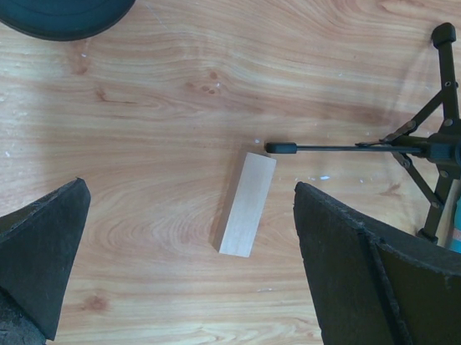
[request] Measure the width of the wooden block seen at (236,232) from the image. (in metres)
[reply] 0.028 m
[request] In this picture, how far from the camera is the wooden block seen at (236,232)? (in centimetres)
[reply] 26.0 cm
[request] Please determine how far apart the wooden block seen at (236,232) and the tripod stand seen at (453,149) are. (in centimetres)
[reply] 15.6 cm
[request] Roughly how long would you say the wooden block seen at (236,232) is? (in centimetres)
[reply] 7.5 cm
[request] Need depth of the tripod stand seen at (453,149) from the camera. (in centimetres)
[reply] 23.9 cm
